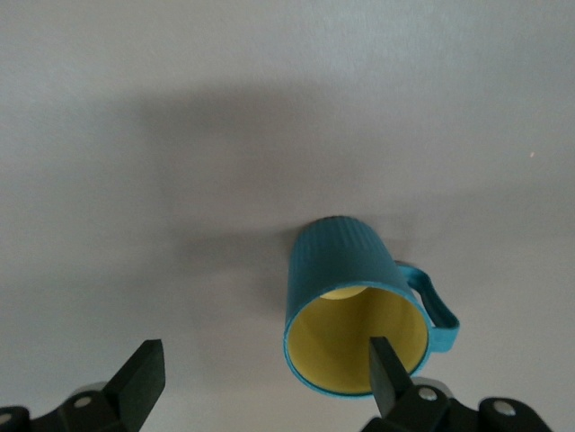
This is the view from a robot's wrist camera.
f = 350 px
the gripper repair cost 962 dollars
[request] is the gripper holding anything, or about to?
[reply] its jaws are open, with one overlapping the mug's rim, but it doesn't seem to be gripping it
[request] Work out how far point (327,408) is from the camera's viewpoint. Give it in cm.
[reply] 33.7
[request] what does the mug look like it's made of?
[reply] looks like ceramic or plastic
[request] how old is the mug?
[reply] can't tell from the photo
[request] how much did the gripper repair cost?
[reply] the gripper repair cost 962 dollars.
